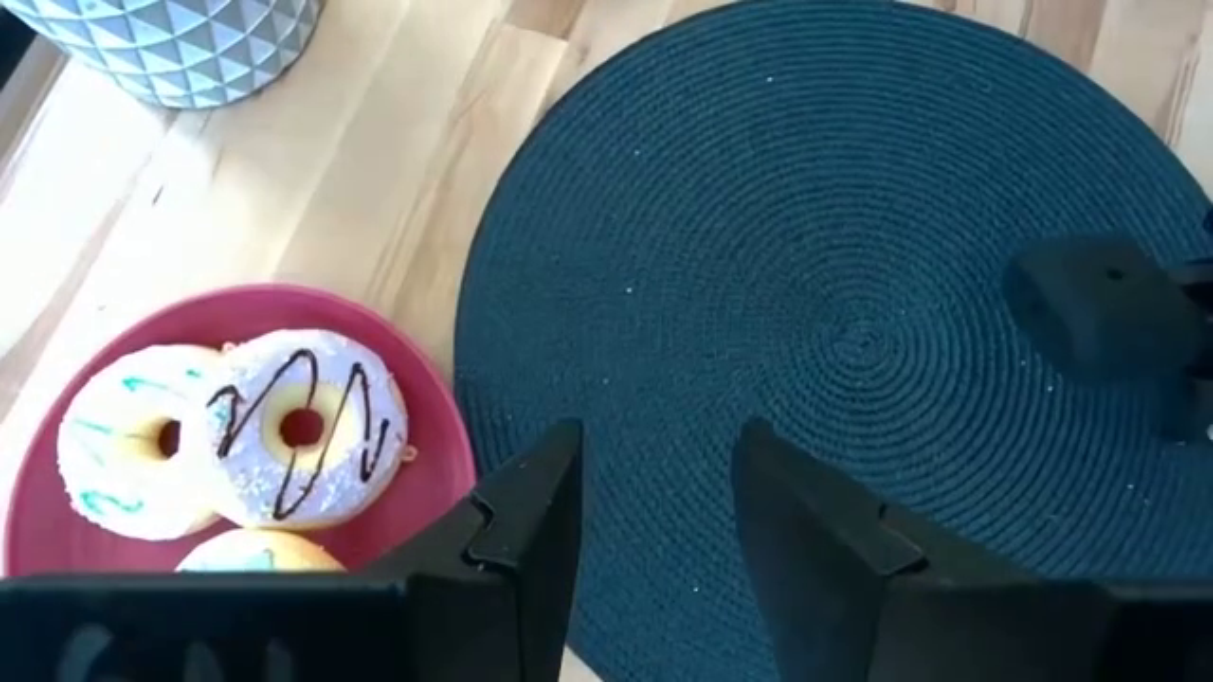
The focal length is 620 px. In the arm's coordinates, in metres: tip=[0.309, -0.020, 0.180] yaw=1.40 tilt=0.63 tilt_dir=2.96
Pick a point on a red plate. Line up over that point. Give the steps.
Red plate: pixel (57, 542)
Where the gripper would land: (630, 498)
Offset right in the image ≈ -0.247 m
Offset up in the image ≈ -0.020 m
Image right, in the arm's axes = (cos(yaw), sin(yaw)) = (cos(1.40), sin(1.40)) = (0.170, 0.985)
Image up, in the arm's axes = (-sin(yaw), cos(yaw)) = (-0.985, 0.170)
Move = offset right * image right + offset up * image up = -0.247 * (0.170, 0.985) + (-0.020) * (-0.985, 0.170) = (-0.022, -0.247) m
Goal = tip + move = (0.309, -0.020) + (-0.022, -0.247) = (0.287, -0.267) m
Length of the move = sqrt((-0.022)^2 + (-0.247)^2) = 0.248 m
Lined up to begin with (within 0.02 m)? 0.248 >= 0.02, so no
